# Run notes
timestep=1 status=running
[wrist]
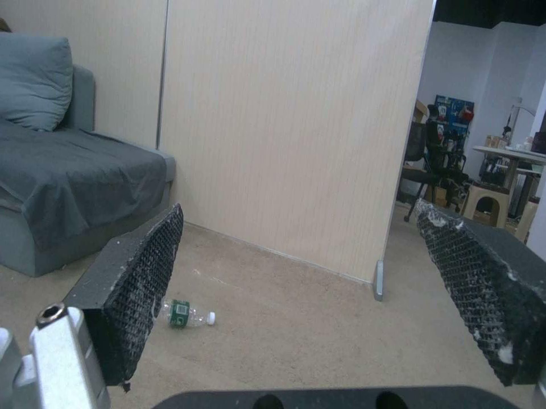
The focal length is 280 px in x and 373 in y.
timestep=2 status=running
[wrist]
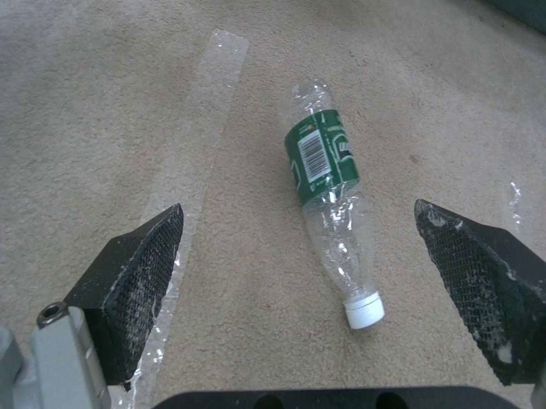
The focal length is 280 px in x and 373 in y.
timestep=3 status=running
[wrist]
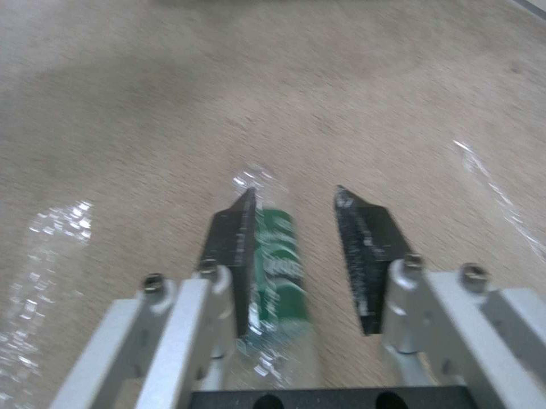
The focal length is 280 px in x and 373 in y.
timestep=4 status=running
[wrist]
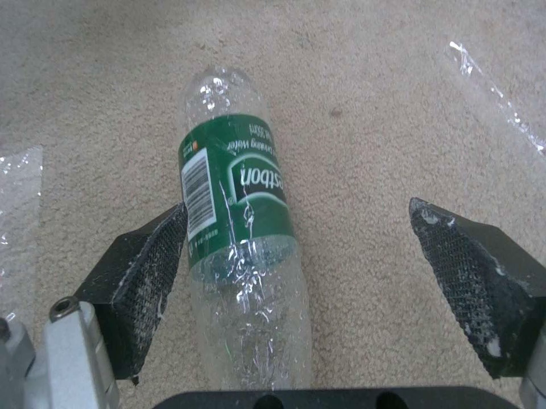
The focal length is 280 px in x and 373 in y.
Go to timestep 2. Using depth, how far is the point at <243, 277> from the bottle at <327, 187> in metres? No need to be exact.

0.10 m

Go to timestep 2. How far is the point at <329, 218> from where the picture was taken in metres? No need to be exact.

0.25 m

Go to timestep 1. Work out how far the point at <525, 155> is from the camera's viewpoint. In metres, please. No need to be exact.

2.25 m

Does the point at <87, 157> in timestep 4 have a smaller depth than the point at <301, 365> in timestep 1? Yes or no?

Yes

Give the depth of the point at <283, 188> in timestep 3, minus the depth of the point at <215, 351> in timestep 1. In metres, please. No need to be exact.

-0.48 m

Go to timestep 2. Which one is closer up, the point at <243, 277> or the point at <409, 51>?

The point at <243, 277>

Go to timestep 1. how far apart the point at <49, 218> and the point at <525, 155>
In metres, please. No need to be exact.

3.11 m

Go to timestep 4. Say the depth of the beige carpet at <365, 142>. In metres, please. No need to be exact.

0.24 m

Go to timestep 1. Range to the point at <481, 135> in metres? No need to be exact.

4.93 m

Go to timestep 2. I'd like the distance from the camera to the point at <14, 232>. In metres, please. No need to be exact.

0.22 m

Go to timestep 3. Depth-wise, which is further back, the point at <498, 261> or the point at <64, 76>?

The point at <64, 76>

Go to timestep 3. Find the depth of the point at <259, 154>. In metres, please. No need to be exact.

0.30 m

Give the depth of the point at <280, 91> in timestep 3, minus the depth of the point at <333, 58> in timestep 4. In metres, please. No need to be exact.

0.07 m

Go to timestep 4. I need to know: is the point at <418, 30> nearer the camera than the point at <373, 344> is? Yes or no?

No

